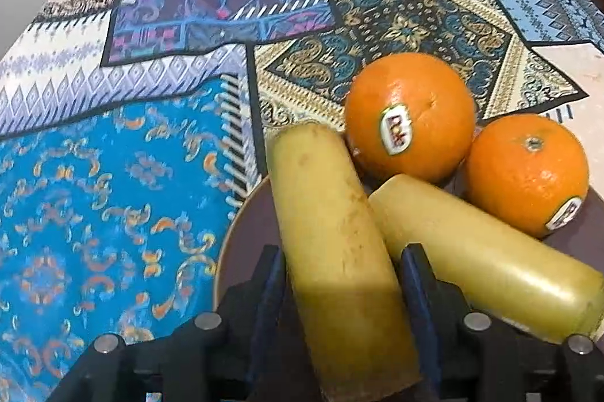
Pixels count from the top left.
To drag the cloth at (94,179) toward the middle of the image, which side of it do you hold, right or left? right
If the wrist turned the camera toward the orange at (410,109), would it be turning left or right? right
